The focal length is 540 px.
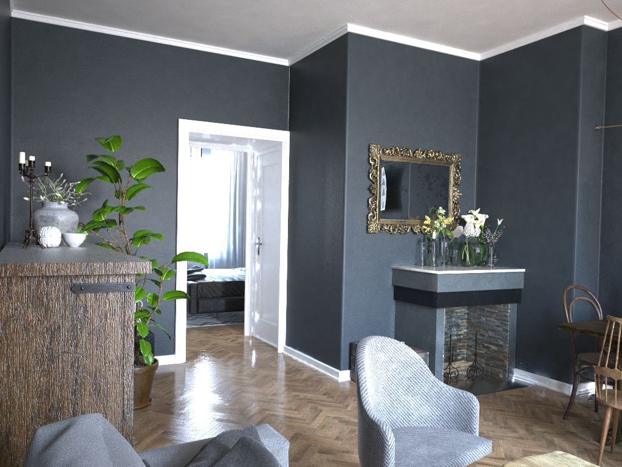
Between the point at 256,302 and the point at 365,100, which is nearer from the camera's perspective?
the point at 365,100

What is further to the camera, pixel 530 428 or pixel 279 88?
pixel 279 88

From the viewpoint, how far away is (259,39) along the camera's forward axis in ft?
16.1

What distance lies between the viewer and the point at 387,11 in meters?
4.23

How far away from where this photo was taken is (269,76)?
543 centimetres

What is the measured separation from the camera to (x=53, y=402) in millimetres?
1670

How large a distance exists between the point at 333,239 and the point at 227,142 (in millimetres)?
2050

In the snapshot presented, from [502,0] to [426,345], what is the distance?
2.72 m

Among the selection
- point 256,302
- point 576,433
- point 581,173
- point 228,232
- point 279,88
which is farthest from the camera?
point 228,232

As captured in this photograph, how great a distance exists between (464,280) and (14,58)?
13.4ft

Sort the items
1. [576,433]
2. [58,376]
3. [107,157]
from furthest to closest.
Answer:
[107,157]
[576,433]
[58,376]

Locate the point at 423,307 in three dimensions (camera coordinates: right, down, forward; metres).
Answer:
(0.94, 0.55, 4.51)

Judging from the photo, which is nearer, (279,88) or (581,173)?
(581,173)

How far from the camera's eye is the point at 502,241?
4973mm

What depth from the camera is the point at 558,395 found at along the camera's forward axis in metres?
4.29

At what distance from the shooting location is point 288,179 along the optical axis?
5.52 meters

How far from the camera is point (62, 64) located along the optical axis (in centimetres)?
454

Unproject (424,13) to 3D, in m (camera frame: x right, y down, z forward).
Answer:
(0.90, -1.80, 4.25)

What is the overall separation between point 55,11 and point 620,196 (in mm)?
4783

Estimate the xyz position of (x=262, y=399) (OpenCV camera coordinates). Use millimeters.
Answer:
(-366, 1180, 4034)

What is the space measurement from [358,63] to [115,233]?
102 inches

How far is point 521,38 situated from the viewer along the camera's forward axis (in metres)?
4.75

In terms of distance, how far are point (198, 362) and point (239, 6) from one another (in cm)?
314
